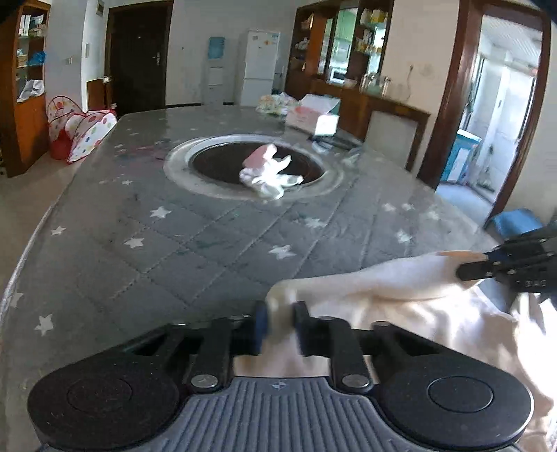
- Can you tell if the spot at (265, 196) is closer to the camera than the spot at (473, 173)?
1: No
2: Yes
- 2
- What is the true 3D distance from the spot at (390, 256) to the spot at (263, 79)?
1: 2.7m
2: 3.9m
3: 1.9m
4: 5.7m
- 2
- If you stretched a string from the spot at (286, 87) straight to the spot at (302, 64), how long would it be?
1: 0.9m
2: 0.5m
- 2
- what is distance of the spot at (263, 79) to the camera
1: 3.3m
2: 6.2m
3: 0.9m
4: 1.8m
- 1
- What depth does the camera see the spot at (302, 64) at?
1: 6.5m
2: 3.3m
- 2
- Looking at this photo, what's the depth of the spot at (390, 256)?
1: 0.3m
2: 0.6m
3: 0.4m
- 1
